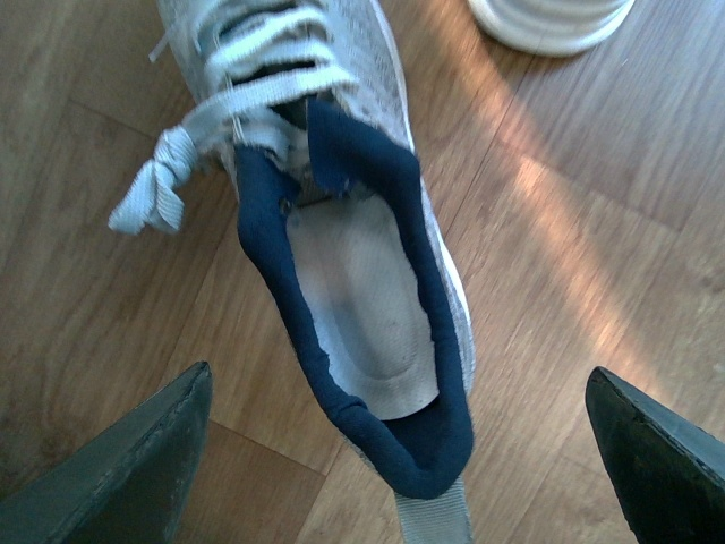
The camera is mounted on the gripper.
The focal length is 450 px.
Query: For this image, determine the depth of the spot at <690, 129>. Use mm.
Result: About 221 mm from the camera.
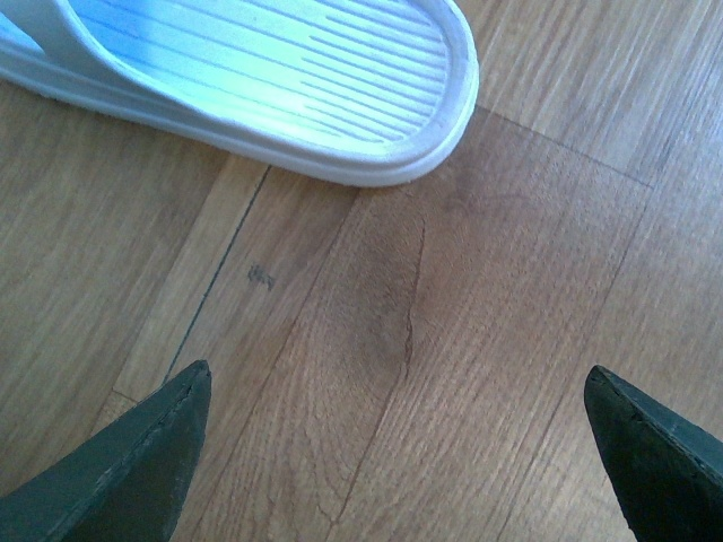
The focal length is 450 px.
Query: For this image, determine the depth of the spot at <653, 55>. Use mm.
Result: About 197 mm from the camera.
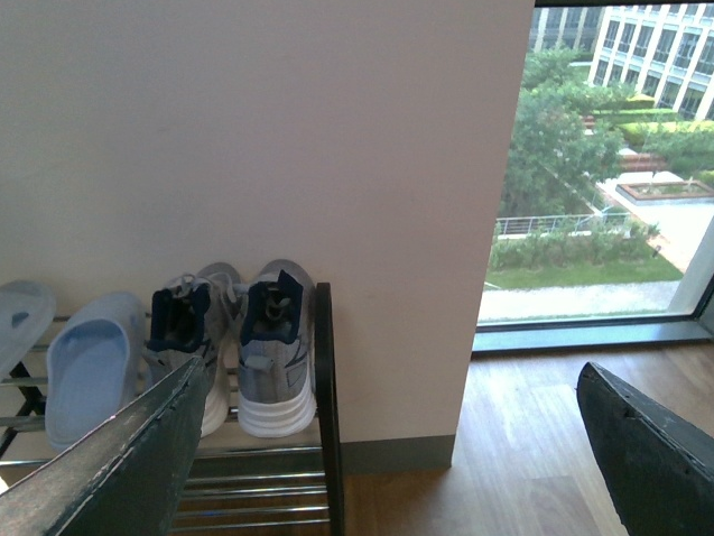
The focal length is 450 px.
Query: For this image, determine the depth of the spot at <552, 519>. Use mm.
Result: About 879 mm from the camera.
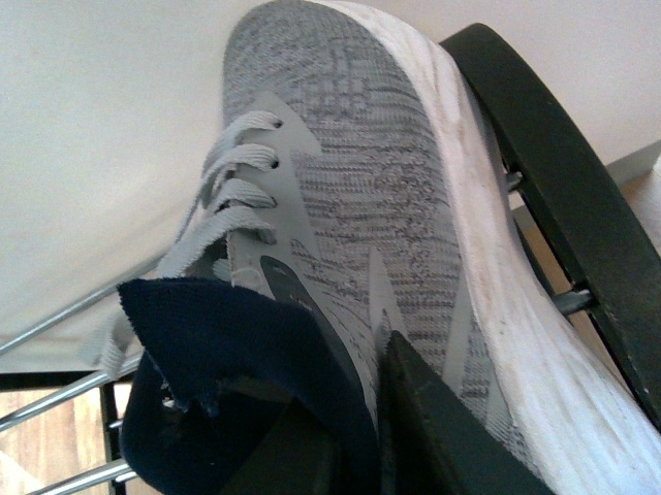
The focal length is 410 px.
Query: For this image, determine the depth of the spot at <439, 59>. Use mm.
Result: About 137 mm from the camera.
